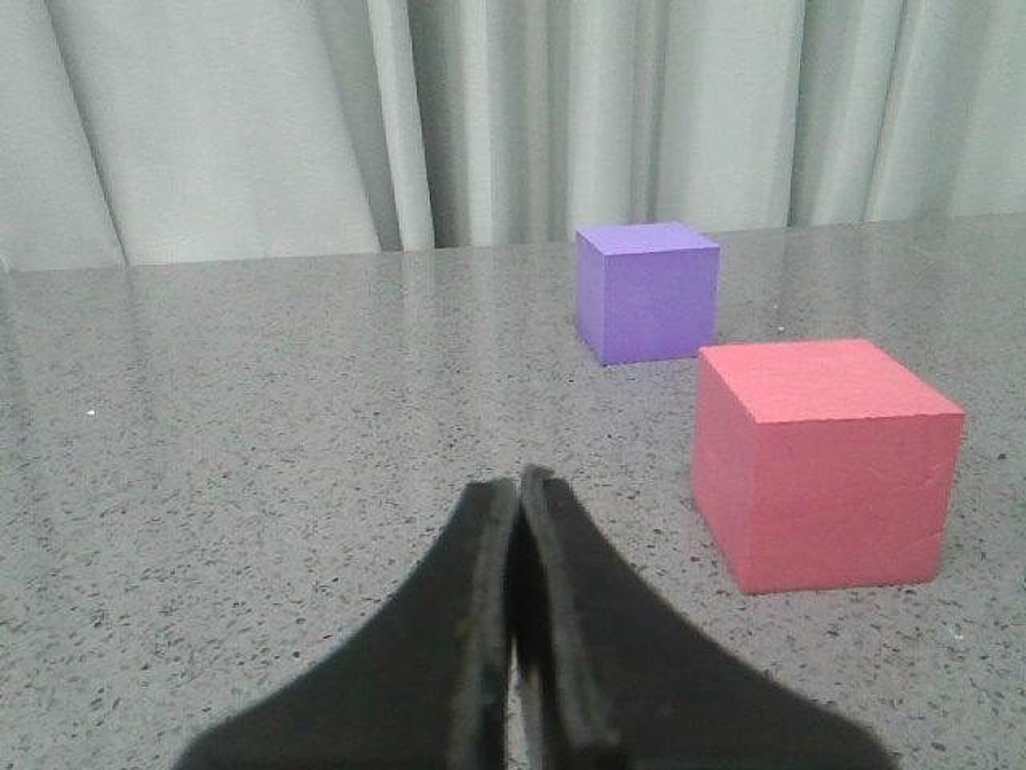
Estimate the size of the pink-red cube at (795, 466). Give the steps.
Physical size ≈ 8.3 cm
Edge pixels: (694, 471), (956, 459)
Size in the image = √((956 - 694)² + (471 - 459)²) = 262 px
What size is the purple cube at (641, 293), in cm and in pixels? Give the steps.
Physical size ≈ 7.6 cm
Edge pixels: (577, 293), (715, 293)
Size in the image = 715 - 577 = 138 px
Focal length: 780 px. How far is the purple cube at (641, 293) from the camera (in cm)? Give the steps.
Distance from the camera = focal length · physical size / size in the image = 780 · 7.6 / 138 = 43.0 cm
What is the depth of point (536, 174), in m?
0.678
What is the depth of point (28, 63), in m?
0.557
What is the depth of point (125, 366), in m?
0.429
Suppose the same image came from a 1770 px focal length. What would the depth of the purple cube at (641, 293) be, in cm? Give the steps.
Distance from the camera = focal length · physical size / size in the image = 1770 · 7.6 / 138 = 97.5 cm
